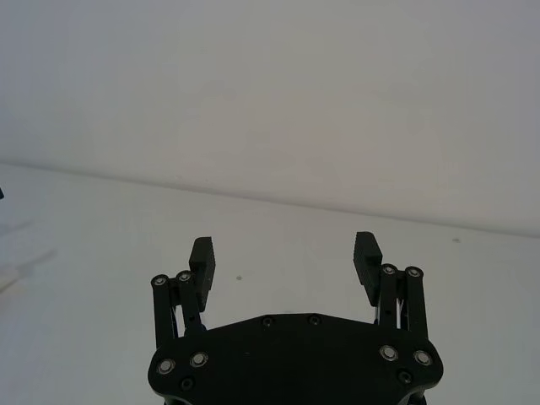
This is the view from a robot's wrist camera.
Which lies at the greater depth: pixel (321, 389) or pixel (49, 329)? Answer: pixel (49, 329)
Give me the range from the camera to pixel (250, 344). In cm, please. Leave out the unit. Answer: 10.6
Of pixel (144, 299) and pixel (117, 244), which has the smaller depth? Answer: pixel (144, 299)
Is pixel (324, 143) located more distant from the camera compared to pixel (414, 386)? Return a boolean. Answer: true
